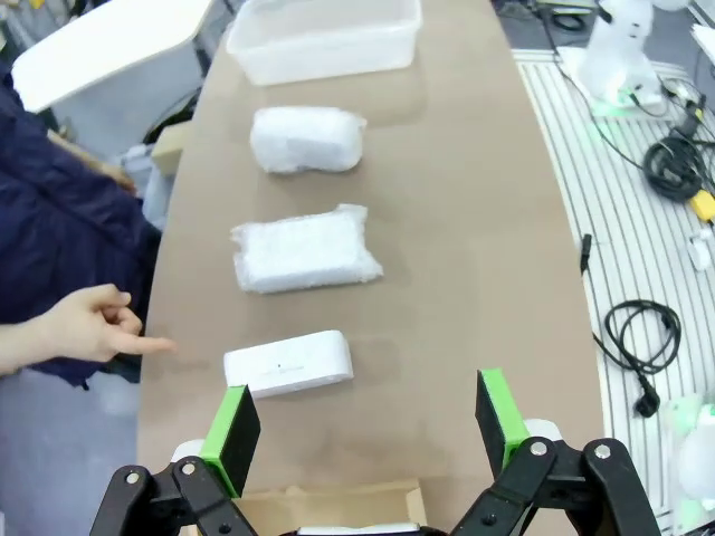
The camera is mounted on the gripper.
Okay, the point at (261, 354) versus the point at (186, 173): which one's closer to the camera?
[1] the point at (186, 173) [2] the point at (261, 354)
2
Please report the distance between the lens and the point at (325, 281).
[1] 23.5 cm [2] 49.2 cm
2
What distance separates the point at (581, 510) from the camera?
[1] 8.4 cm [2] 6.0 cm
1
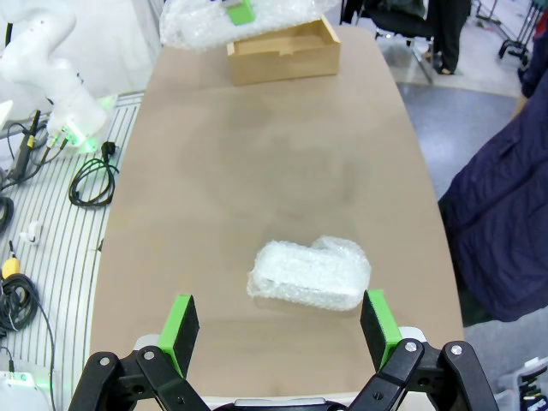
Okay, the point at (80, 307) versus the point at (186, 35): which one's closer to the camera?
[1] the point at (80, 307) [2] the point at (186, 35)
2
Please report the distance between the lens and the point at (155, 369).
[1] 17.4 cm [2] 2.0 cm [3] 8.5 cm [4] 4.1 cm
3
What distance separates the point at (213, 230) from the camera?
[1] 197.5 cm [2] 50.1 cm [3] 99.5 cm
2
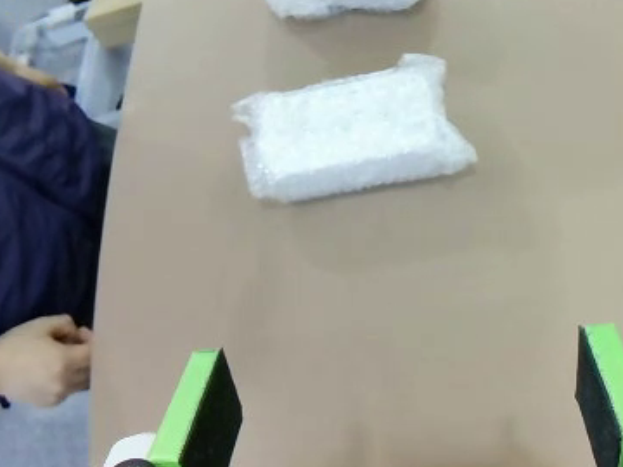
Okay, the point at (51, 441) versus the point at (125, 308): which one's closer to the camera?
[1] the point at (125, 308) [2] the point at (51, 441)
1
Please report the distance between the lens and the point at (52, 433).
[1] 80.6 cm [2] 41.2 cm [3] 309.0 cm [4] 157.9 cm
4
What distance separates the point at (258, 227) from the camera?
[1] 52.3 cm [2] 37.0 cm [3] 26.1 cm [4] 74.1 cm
1
